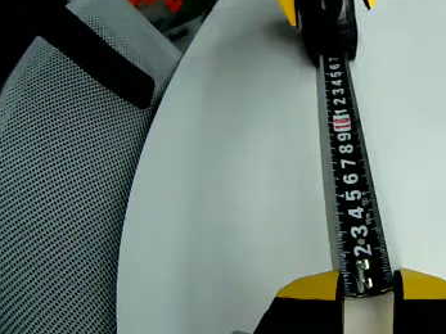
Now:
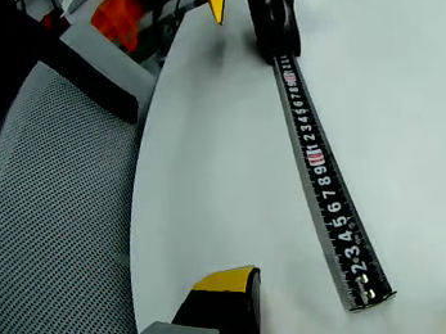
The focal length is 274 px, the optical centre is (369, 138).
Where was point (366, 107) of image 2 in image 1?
[430, 157]
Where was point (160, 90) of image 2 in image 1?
[181, 71]
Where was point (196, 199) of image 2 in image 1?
[194, 231]
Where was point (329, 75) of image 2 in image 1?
[387, 98]
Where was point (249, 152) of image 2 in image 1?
[268, 187]
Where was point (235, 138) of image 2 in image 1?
[254, 162]
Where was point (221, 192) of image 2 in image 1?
[226, 232]
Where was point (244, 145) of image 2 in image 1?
[263, 176]
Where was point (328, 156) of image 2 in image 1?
[370, 222]
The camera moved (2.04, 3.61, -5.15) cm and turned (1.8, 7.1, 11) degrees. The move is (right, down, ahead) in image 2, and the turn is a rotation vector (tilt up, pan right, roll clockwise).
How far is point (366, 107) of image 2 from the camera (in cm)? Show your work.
Same point in image 1: (430, 157)
Lens distortion: small
Corrected for the turn = (430, 157) rotated by (-1.8, -7.1, -11) degrees = (399, 157)
Disparity in y = 157 - 107 = 50 px
Pixels from centre = 157 - 138 = 19 px
Depth = (focal length × move down - pixels from centre × move ahead) / disparity = (274 × 3.61 - 19 × (-5.15)) / 50 = (989.14 - (-97.85)) / 50 = 1086.99 / 50 = 21.7 cm
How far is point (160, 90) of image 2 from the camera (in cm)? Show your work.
Same point in image 1: (181, 71)
Lens distortion: too large to triangulate
Depth by eye ≈ 26.1 cm
